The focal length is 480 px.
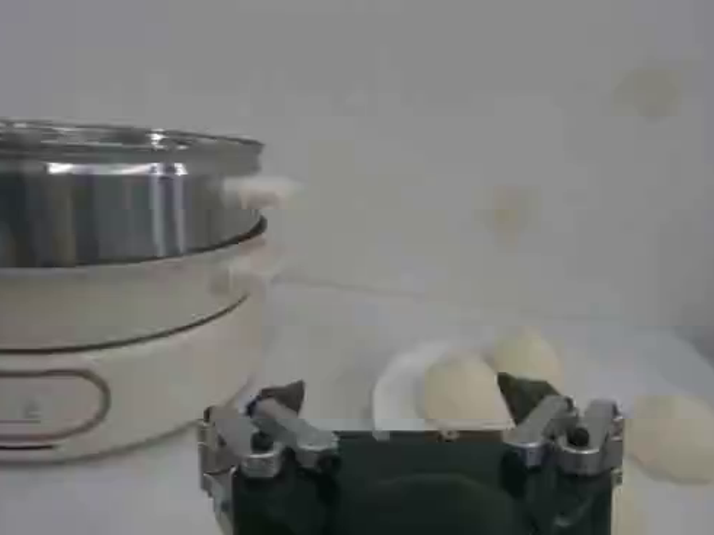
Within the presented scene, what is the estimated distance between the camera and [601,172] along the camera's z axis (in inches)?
24.39

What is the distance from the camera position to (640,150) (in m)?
0.602

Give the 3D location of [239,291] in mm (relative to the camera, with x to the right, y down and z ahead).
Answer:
(-96, 20, 400)

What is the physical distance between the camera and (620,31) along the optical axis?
570 mm

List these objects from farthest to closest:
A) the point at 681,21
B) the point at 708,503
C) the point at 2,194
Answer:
1. the point at 681,21
2. the point at 708,503
3. the point at 2,194

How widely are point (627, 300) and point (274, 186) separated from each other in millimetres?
543

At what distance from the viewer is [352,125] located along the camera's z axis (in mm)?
671

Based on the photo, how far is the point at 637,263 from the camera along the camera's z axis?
2.115 feet

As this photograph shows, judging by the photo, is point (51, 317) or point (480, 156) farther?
point (480, 156)

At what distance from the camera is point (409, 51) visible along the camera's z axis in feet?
2.058

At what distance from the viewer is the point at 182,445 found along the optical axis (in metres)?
0.379

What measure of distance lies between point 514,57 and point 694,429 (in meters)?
0.466

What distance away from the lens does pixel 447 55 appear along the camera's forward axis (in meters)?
0.618

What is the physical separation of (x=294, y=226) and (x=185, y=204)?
39.0 cm

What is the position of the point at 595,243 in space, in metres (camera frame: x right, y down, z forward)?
(0.330, -0.033, 0.647)

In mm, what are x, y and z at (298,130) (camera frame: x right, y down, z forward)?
(-81, -194, 692)

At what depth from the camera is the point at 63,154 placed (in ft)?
0.946

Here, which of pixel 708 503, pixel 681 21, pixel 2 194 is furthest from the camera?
pixel 681 21

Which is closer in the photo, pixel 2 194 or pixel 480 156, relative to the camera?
pixel 2 194

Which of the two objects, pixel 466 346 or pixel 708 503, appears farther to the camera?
pixel 466 346

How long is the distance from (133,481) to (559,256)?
56.9cm

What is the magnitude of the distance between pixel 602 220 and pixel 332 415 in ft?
1.500

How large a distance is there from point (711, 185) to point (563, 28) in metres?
0.280
